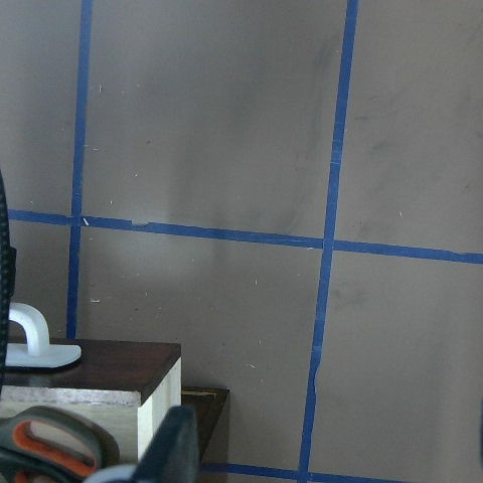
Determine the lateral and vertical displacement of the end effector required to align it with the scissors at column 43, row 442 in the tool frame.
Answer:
170 millimeters to the left, 77 millimeters down
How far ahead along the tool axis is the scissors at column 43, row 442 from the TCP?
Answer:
116 millimeters
